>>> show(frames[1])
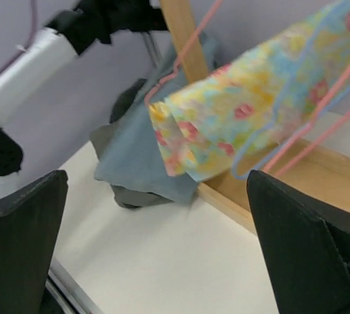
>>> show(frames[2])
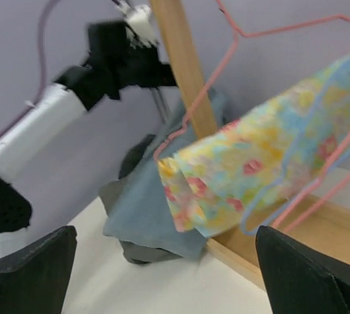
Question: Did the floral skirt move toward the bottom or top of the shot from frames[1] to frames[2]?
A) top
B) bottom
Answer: B) bottom

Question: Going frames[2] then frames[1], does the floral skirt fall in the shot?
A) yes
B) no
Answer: B) no

